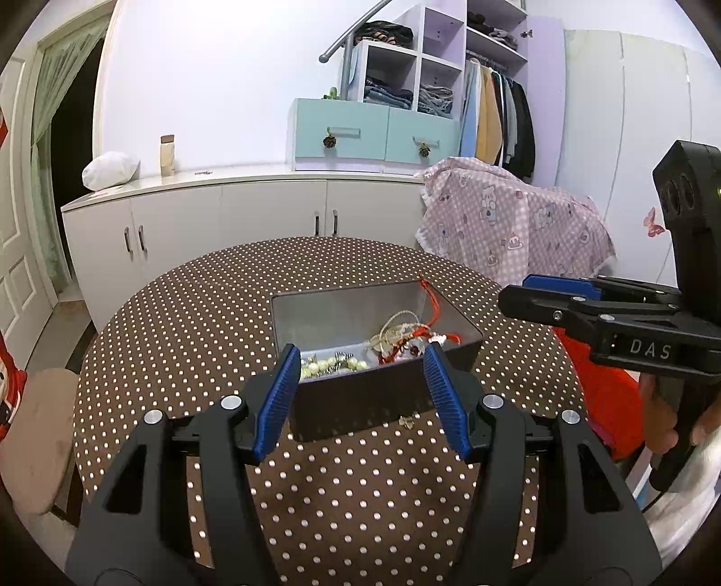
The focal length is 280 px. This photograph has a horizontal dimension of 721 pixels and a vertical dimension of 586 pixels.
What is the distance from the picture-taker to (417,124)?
1.036 meters

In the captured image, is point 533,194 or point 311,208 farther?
point 311,208

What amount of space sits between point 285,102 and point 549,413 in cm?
146.1

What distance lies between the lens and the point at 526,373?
0.780 ft

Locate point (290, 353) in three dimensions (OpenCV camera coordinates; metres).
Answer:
(-0.030, 0.031, 0.110)

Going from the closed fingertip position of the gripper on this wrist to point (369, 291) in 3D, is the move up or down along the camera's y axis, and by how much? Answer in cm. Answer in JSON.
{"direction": "up", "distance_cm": 2.4}

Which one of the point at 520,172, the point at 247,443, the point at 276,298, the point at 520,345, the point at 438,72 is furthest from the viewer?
the point at 520,172

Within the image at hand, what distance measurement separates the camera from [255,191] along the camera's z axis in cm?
87.7

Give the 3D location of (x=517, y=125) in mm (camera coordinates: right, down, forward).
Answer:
(774, -763, 1083)

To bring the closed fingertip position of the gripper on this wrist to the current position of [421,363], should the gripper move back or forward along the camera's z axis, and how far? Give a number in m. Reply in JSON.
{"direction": "forward", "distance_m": 0.034}

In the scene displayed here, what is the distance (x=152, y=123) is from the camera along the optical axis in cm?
92.0

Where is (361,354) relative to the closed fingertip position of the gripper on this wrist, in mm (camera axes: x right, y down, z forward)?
(-1, 35, 119)

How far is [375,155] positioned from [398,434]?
107.2 centimetres

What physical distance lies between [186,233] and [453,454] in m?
1.015

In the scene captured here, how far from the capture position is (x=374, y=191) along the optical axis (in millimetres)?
1022

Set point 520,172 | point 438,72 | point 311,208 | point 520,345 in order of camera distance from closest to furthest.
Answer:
point 520,345 → point 311,208 → point 438,72 → point 520,172

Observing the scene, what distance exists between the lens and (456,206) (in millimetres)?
1015

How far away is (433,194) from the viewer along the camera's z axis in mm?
1071

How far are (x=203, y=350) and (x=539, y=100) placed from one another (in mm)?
1718

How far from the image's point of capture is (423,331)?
218mm

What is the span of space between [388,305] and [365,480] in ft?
0.500

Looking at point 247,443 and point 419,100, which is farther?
point 419,100

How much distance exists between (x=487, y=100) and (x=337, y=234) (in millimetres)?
940

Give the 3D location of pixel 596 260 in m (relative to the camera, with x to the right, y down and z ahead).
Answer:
(1.005, -0.077, 0.884)

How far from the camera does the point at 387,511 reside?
4.89 inches

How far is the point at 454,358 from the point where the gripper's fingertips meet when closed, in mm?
79
